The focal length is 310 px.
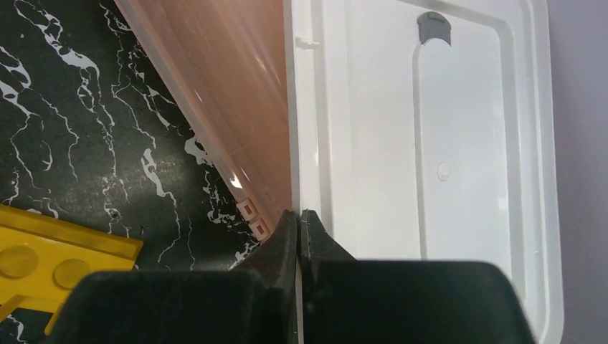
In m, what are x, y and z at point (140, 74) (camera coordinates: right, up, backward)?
(-0.172, 0.106, -0.323)

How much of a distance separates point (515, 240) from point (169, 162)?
0.33m

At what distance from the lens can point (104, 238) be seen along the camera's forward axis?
0.29 meters

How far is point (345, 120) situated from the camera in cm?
16.5

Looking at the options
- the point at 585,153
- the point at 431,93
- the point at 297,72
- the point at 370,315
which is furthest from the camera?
the point at 585,153

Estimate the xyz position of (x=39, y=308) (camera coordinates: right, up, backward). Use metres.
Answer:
(-0.230, -0.115, -0.266)

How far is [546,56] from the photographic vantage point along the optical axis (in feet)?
0.77

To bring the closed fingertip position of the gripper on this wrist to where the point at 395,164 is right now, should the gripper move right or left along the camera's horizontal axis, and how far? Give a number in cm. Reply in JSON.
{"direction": "right", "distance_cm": 6.1}

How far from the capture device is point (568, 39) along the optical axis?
243mm

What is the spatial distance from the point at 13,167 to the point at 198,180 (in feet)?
0.52

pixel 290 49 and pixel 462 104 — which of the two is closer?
pixel 290 49

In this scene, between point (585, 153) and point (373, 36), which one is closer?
point (373, 36)

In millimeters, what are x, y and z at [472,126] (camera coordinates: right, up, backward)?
(117, 34, -215)

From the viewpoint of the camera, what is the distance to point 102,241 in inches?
11.24

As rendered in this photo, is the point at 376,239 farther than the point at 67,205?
No

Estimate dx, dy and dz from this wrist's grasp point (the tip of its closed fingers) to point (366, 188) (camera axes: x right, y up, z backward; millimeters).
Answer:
(42, 10, -24)

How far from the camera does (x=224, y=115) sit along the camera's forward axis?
0.785 ft

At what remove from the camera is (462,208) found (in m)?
0.21

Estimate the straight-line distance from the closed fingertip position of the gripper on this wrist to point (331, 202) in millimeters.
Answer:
23

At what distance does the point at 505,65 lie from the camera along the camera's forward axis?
9.09 inches

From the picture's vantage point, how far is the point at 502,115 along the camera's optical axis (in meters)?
0.23

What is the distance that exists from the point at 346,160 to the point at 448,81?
100mm

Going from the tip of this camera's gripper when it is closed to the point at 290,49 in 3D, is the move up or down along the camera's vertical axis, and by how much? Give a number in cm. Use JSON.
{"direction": "up", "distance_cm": 7.7}

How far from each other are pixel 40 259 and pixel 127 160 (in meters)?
0.13

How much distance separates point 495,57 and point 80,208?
14.99 inches

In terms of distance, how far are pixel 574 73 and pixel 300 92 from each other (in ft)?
0.80

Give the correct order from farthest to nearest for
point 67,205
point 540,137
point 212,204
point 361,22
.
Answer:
point 212,204
point 67,205
point 540,137
point 361,22
